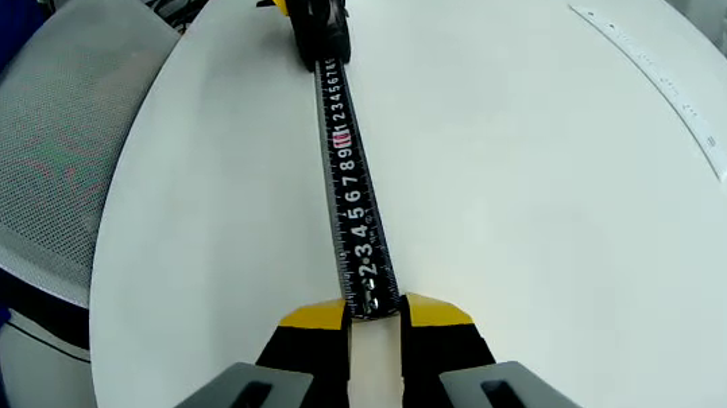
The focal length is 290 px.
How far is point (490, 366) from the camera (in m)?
0.058
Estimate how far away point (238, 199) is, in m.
0.170
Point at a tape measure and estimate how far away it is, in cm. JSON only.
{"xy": [370, 288], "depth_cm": 11.2}
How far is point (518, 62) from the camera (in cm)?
21.0
